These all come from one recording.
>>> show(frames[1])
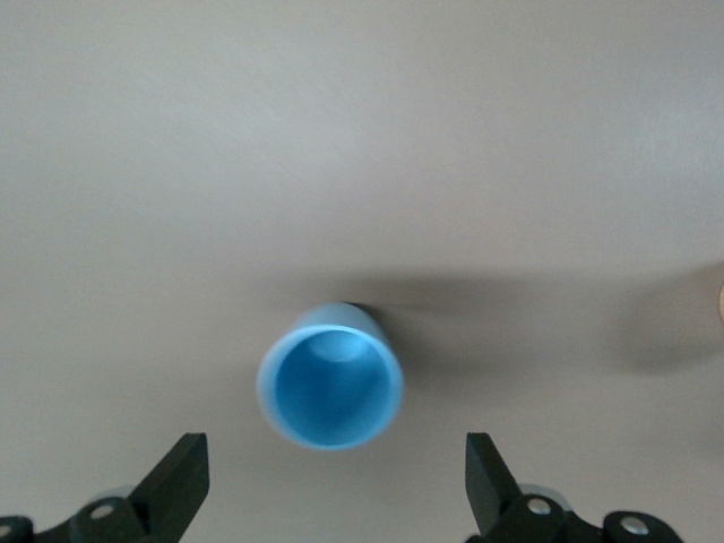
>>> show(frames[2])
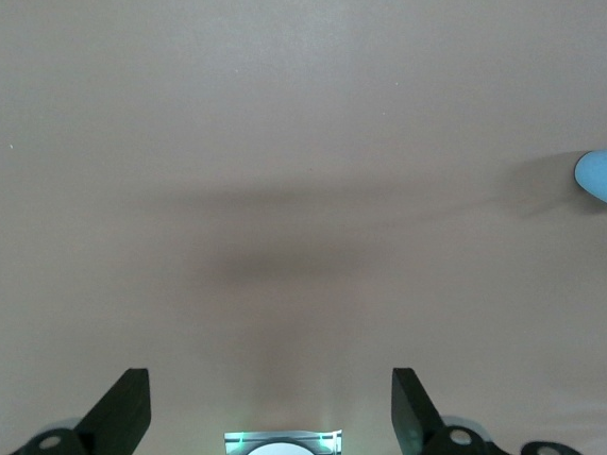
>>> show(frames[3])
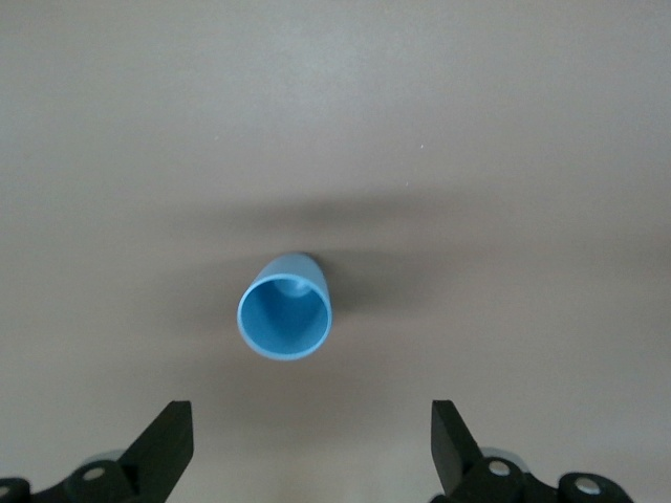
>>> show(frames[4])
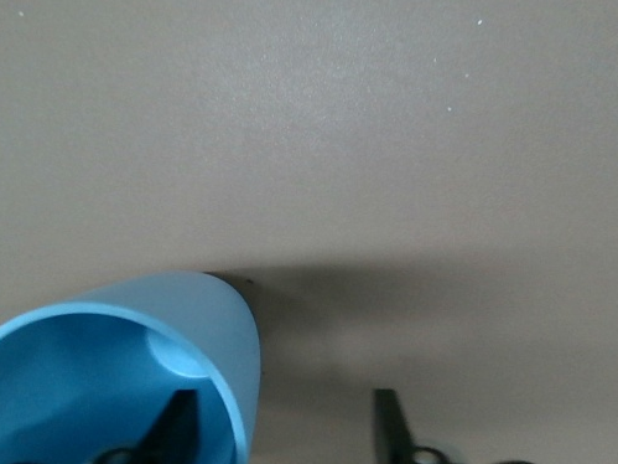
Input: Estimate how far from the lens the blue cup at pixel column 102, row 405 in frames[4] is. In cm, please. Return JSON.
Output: {"estimate_cm": 17.4}
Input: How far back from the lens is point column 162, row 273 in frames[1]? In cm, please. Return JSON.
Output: {"estimate_cm": 33.7}
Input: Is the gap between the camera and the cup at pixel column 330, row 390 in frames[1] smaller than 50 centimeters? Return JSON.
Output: {"estimate": true}
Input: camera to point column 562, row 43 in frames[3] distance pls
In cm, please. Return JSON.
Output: {"estimate_cm": 36.8}
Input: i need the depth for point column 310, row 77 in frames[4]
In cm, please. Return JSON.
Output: {"estimate_cm": 20.3}
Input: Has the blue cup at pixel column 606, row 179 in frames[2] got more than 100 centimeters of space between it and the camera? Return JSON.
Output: {"estimate": false}
